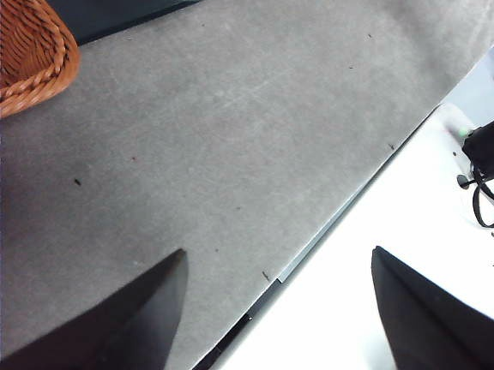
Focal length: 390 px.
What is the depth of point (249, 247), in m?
0.319
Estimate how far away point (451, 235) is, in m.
0.426
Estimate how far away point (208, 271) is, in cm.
29.6
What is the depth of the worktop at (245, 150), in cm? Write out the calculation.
Physical size ≈ 24.7 cm
Endpoints: (127, 30), (320, 227)
Size in the image = √((320 - 127)² + (227 - 30)²) = 276 px
Depth = focal length · physical size / size in the image = 390 · 24.7 / 276 = 34.9 cm
